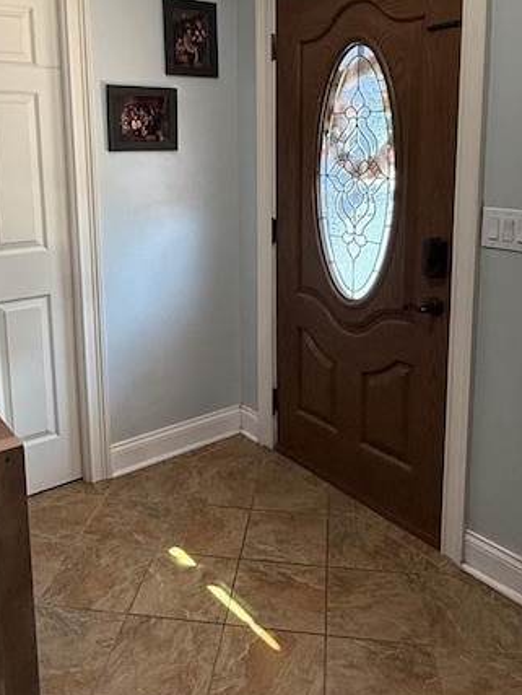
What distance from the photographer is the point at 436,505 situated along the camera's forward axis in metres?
2.31

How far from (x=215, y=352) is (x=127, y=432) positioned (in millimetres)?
544

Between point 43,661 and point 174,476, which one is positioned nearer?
point 43,661

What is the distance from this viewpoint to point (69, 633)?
6.54ft

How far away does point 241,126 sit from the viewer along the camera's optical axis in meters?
2.73

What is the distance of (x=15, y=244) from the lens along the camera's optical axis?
2.35m

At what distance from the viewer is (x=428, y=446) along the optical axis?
2280 millimetres

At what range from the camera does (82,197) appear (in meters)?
2.40

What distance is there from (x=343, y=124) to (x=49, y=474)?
1.87 m

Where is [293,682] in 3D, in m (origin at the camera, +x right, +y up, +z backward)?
(0.08, -0.86, -1.85)

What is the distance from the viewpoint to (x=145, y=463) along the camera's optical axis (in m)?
2.91

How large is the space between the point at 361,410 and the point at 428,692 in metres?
0.95

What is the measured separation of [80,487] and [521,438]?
1.75 metres

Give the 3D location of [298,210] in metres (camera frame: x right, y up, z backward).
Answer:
(0.15, 0.59, -2.55)

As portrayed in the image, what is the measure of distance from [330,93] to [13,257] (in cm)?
139

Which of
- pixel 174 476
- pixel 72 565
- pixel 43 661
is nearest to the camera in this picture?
pixel 43 661

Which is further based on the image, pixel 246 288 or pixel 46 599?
pixel 246 288

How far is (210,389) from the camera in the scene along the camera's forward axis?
3.06 meters

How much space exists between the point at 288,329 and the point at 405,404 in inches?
26.3

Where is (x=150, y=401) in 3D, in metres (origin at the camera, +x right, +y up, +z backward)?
(-0.50, -0.22, -2.87)

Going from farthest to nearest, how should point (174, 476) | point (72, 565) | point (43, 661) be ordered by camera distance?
point (174, 476) → point (72, 565) → point (43, 661)

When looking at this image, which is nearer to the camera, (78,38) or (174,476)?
(78,38)

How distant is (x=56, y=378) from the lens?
2607mm
